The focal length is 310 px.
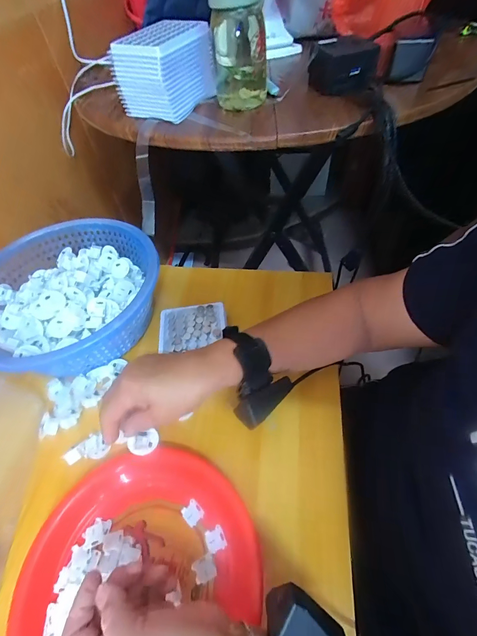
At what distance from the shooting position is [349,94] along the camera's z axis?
1.471 feet

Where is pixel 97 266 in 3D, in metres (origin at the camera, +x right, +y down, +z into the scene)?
(-0.227, -0.083, 0.493)

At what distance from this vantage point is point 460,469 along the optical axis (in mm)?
218

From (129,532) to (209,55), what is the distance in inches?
25.43

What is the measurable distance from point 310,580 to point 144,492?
0.636 feet

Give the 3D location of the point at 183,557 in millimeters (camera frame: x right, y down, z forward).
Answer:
(-57, 246, 316)

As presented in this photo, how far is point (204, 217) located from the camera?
135.2 centimetres

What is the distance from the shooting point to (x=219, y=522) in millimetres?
331

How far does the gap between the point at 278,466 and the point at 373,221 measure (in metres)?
1.305

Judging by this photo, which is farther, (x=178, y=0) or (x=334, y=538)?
(x=178, y=0)

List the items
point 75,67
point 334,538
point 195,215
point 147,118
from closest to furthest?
point 334,538
point 147,118
point 75,67
point 195,215

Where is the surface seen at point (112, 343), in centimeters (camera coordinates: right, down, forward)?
(-16.9, 3.5, 41.2)

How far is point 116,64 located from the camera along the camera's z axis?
426 millimetres

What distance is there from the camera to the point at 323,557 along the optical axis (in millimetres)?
315

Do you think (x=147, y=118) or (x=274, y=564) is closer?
(x=274, y=564)

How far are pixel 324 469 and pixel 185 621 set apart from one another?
21.1 cm

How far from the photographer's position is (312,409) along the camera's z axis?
1.307 ft

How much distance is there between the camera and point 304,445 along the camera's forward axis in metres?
0.384

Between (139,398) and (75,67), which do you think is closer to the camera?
(139,398)

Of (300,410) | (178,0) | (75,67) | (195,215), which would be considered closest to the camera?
(300,410)

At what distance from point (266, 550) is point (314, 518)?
2.50 inches

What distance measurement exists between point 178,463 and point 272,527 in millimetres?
124

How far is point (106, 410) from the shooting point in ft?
0.991
